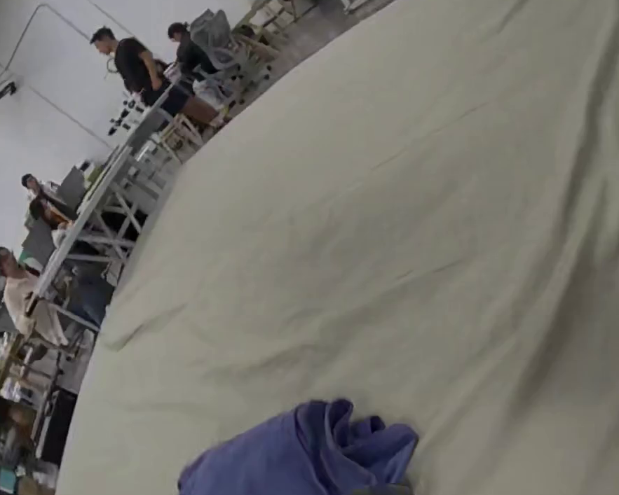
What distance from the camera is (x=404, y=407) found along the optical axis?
0.30m

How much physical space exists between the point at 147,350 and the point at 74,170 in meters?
2.53

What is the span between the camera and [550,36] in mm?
457

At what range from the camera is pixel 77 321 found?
7.926 feet

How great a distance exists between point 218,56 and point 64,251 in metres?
3.48

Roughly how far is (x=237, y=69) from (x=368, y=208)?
4330 millimetres

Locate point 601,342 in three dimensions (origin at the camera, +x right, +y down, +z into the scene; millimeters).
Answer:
(195, 58, 212)

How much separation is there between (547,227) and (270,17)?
6056mm

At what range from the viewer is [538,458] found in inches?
7.87

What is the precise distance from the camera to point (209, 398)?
50.8 cm

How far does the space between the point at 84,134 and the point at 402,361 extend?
31.916 feet

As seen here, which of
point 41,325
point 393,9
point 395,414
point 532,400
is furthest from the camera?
point 41,325

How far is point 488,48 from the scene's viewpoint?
1.780 feet

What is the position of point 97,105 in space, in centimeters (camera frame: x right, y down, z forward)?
(-453.8, -312.9, 758.8)

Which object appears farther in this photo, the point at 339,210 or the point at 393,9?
the point at 393,9

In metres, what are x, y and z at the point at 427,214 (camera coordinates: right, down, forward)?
(0.124, -0.037, 0.414)

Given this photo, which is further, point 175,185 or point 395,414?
point 175,185

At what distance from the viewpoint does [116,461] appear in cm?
63.8

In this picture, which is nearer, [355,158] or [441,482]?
[441,482]

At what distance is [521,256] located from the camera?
29.9 centimetres

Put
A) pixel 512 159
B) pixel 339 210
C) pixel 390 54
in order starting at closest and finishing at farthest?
pixel 512 159
pixel 339 210
pixel 390 54

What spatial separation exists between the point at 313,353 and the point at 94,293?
8.365 ft

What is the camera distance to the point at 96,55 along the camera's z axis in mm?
6790
